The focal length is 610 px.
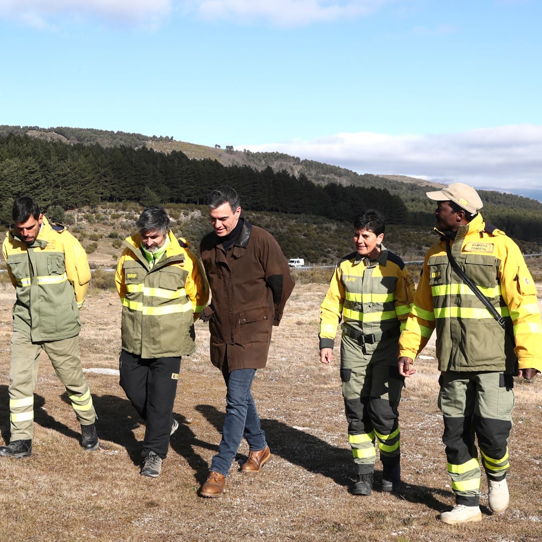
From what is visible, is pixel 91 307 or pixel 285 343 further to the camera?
pixel 91 307

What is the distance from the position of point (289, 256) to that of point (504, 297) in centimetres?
5049

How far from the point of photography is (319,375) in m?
10.8

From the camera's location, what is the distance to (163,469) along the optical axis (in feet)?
16.6

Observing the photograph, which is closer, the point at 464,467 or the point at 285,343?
the point at 464,467

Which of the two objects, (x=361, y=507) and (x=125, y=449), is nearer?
(x=361, y=507)

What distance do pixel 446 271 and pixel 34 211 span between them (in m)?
3.28

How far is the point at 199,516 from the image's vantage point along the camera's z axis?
409 centimetres

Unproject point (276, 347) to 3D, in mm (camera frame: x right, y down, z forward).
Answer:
(114, 1681, 13414)

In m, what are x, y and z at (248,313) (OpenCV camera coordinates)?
(-0.17, 0.32, 4.60)

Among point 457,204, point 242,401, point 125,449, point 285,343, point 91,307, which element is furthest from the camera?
point 91,307

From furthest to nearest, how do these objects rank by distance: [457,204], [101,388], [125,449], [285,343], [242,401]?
[285,343]
[101,388]
[125,449]
[242,401]
[457,204]

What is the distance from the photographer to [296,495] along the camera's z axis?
15.0ft

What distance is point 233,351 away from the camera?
4.61 m

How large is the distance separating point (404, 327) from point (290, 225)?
2464 inches

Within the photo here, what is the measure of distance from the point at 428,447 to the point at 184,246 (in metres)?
3.16

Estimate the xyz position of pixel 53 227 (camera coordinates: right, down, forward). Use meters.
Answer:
(-1.89, -0.38, 5.30)

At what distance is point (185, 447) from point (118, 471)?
90cm

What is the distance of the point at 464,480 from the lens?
4.02 metres

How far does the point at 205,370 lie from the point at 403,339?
6619 mm

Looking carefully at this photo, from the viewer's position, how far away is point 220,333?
15.4ft

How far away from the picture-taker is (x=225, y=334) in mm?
4645

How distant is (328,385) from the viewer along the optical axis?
9.89 m
